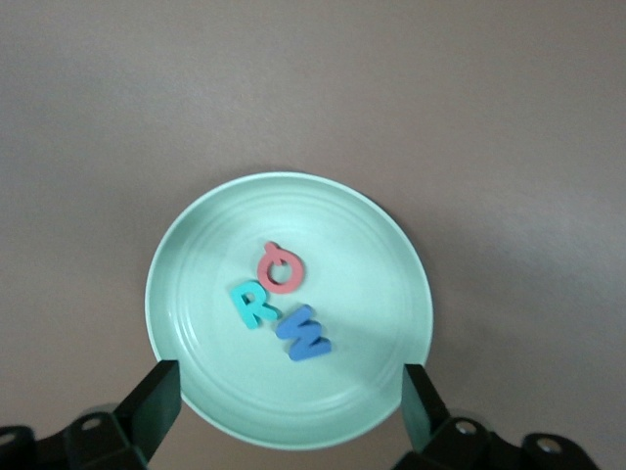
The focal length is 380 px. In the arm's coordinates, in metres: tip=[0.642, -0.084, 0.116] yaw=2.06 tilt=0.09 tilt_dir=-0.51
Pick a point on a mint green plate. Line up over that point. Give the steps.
Mint green plate: pixel (364, 286)
Where the gripper would land: (313, 302)
Offset right in the picture: about 0.037 m
Offset up in the picture: about 0.012 m
Picture right, in the arm's axes = (cos(yaw), sin(yaw)) = (cos(2.06), sin(2.06)) = (-0.470, 0.883)
Picture up, in the arm's axes = (-sin(yaw), cos(yaw)) = (-0.883, -0.470)
Move = offset right * picture right + offset up * picture up = 0.037 * (-0.470, 0.883) + 0.012 * (-0.883, -0.470) = (-0.028, 0.027) m
New position = tip + move = (0.642, -0.084) + (-0.028, 0.027) = (0.614, -0.057) m
Length of the move = sqrt((-0.028)^2 + 0.027^2) = 0.039 m
Lined up to begin with (within 0.02 m)? 0.039 >= 0.02, so no
